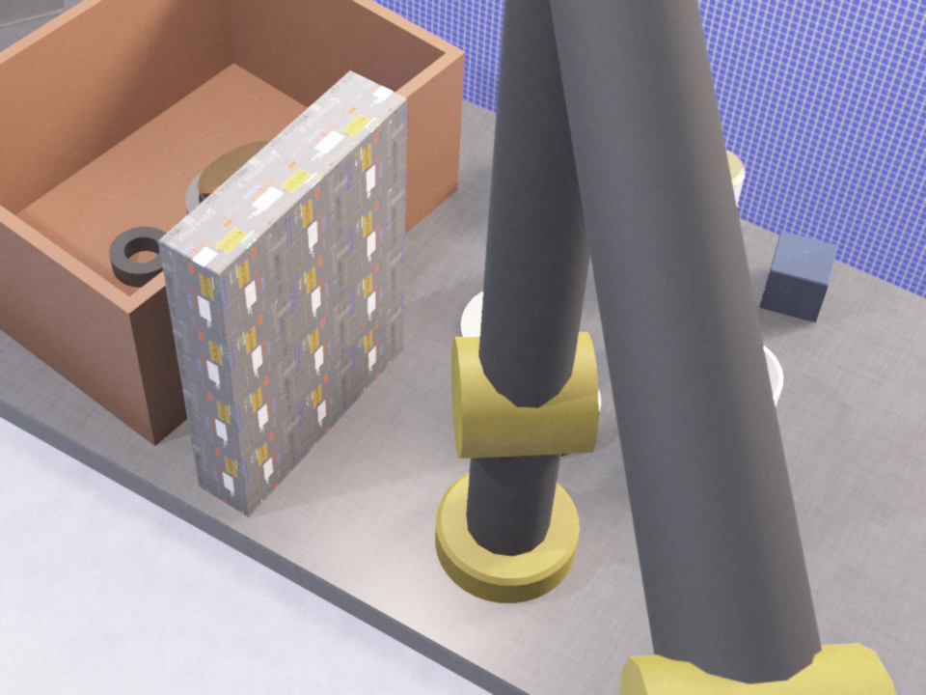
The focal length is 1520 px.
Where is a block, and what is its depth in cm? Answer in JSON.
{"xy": [799, 276], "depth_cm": 134.7}
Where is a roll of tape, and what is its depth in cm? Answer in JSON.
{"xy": [132, 246], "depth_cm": 139.0}
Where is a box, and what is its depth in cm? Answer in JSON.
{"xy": [290, 290], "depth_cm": 110.0}
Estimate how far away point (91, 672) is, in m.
2.123
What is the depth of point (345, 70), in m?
1.452
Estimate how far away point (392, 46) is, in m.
1.384
